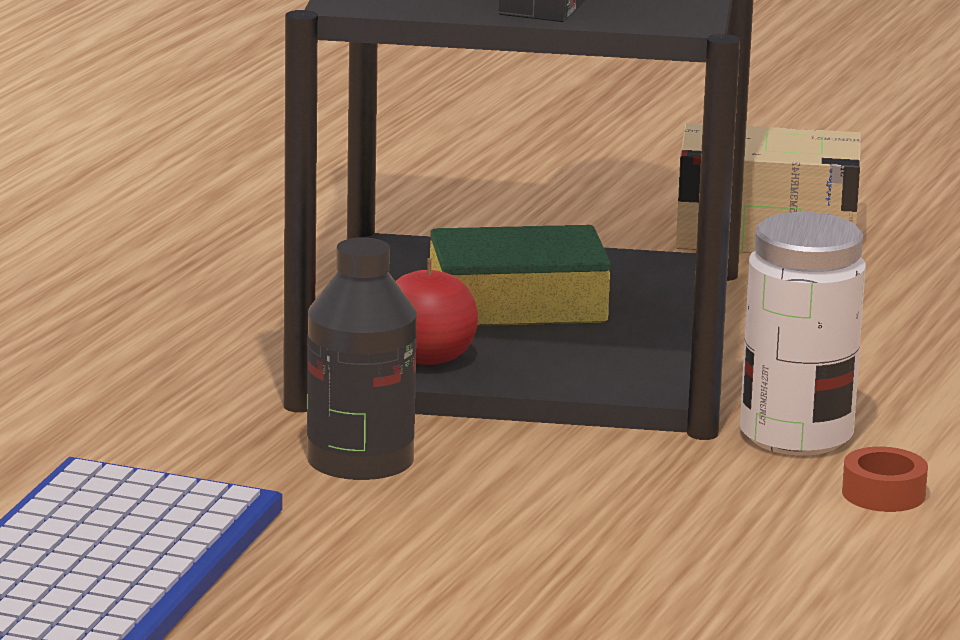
Compute the depth of the spot at (917, 234) in camera coordinates. I need it in metres.
=> 2.41 m.
So is the jar at pixel (802, 333) further from the camera than 3 m, would you say? Reply YES or NO.
=> NO.
the depth at the bottle at pixel (361, 368)? I need it in metres.
=> 2.00 m.
Give the 3D distance separating the bottle at pixel (361, 368) and the jar at pixel (802, 333). I need it in metres.
=> 0.25 m.
What is the distance between the sponge at pixel (528, 272) and the spot at (167, 365), measured point to point? I need it in metres.
=> 0.23 m.
Work out how far the spot at (52, 554) is from the spot at (181, 497). I need it in metres.
=> 0.10 m.
how far away is the spot at (167, 365) from the camera in this shot
I need it in metres.
=> 2.17 m.
The sponge at pixel (528, 272) is how far from the camera? I need it in metres.
=> 2.19 m.
